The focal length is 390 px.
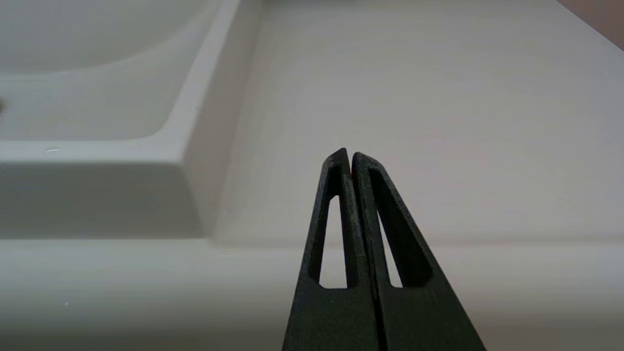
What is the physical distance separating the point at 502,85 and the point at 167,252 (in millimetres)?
320

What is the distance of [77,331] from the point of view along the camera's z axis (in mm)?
210

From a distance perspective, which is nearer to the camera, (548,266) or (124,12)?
(548,266)

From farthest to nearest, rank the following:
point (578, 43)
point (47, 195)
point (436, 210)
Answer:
point (578, 43) → point (436, 210) → point (47, 195)

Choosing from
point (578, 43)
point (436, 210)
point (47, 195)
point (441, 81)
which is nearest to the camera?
point (47, 195)

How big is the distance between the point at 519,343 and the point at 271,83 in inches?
10.93

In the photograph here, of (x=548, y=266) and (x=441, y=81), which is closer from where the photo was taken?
(x=548, y=266)

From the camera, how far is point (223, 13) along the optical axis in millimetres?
333

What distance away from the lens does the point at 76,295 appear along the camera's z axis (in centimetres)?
20.9

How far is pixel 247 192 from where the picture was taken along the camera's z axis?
0.865ft

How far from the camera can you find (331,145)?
0.297 m

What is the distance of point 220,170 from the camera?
264 millimetres

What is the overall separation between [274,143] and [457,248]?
5.96 inches

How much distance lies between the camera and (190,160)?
212mm

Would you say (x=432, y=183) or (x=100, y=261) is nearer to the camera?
(x=100, y=261)

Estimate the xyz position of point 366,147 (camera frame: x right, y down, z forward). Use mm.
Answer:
(41, -21, 296)

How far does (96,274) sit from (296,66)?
253 mm

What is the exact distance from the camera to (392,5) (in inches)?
19.49

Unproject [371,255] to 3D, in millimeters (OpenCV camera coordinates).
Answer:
(14, 18, 88)

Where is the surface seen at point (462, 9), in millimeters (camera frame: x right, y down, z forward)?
(190, -209, 490)

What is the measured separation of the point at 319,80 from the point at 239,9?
0.309 ft

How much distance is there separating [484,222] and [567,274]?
2.08 inches

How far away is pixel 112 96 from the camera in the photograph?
42.9 centimetres
